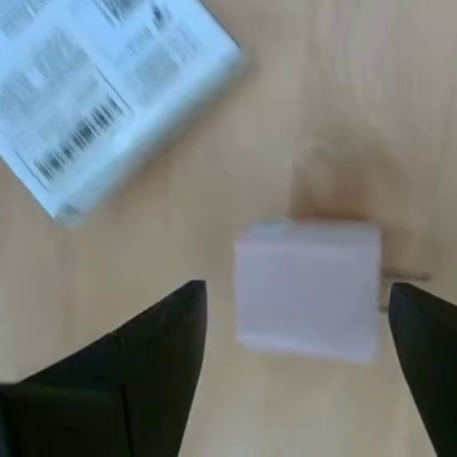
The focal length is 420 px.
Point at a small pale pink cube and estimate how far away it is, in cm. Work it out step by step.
Pixel: (307, 289)
Endpoints: (236, 286), (380, 293)
Apparent size = √((380 - 236)² + (293 - 286)²) = 144 px
True size ≈ 3.8 cm
Depth = focal length × true size / apparent size = 420 × 3.8 / 144 = 11.1 cm
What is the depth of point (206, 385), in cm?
16.1
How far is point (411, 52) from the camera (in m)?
0.126
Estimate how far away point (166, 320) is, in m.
0.081
